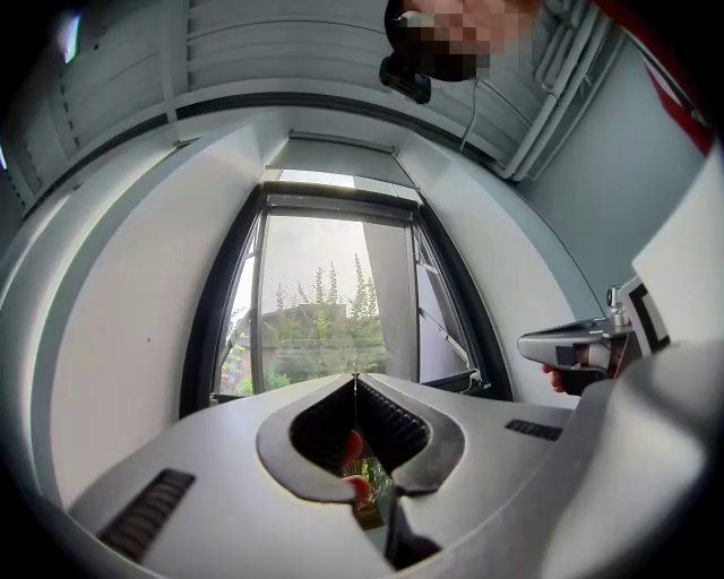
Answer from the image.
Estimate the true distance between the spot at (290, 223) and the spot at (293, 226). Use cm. approx 2.2 centimetres
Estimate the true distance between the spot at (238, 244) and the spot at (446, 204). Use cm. approx 77.5 centimetres
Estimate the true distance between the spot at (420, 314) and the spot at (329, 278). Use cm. approx 42.2 centimetres
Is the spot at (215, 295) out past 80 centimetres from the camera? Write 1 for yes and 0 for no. 0
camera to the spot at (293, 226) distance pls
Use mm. Somewhere near 675 millimetres.
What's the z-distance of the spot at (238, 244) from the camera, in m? Somewhere near 0.414 metres.
